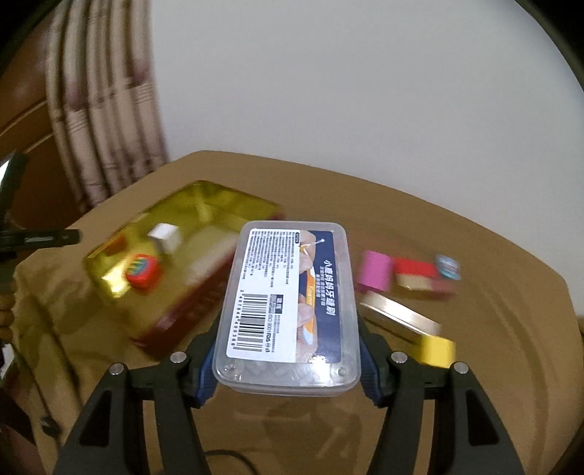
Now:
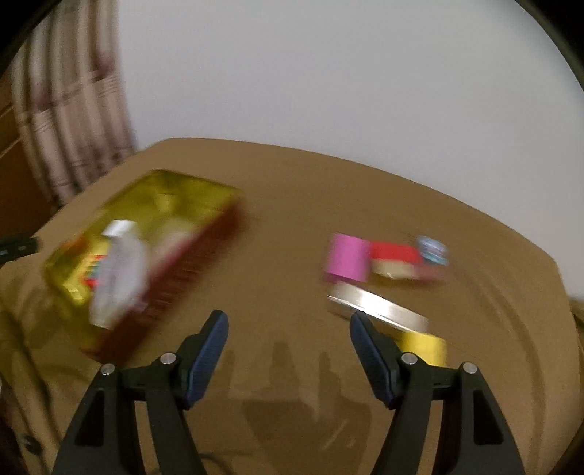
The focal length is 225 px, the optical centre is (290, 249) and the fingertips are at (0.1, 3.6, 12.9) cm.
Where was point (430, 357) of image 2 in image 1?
[444, 359]
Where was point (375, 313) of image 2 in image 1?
[397, 318]
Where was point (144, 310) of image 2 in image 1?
[192, 306]
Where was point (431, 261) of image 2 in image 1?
[446, 277]
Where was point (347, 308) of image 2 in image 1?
[376, 314]
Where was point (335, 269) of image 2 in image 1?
[364, 280]
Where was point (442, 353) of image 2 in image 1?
[453, 355]
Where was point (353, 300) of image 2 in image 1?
[379, 307]
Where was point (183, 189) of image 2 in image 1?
[223, 200]
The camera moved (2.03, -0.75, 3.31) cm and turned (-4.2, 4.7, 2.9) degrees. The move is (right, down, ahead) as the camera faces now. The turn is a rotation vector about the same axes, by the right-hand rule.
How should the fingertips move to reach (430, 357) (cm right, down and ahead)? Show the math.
Match in image 1: (444, 359)
Lens distortion: large, but it mostly cancels out here
Corrected for the turn = (444, 359) rotated by (4.2, -4.7, -2.9) degrees = (419, 328)
Parallax in y = 328 - 357 = -29 px
Pixels from centre = 328 - 249 = 79 px
Depth = (focal length · move down - pixels from centre · move ahead) / parallax = (225 · (-0.75) - 79 · 3.31) / (-29) = (-168.75 - 261.49) / (-29) = -430.24 / (-29) = 14.8 cm
Right of the camera ≈ 12.0 cm
Down from the camera ≈ 9.2 cm
Offset = (right, down, depth) - fingertips = (12.0, 9.2, 14.8) - (0.1, 3.6, 12.9) = (11.9, 5.6, 1.9) cm
Is that point where the fingertips would close? no
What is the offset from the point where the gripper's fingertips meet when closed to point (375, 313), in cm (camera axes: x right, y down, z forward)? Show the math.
Match in image 1: (397, 318)
Lens distortion: too large to triangulate
Depth ≈ 18.3 cm
Right of the camera ≈ 7.5 cm
Down from the camera ≈ 5.6 cm
Offset = (right, down, depth) - fingertips = (7.5, 5.6, 18.3) - (0.1, 3.6, 12.9) = (7.4, 2.0, 5.4) cm
Is that point where the fingertips would close? no
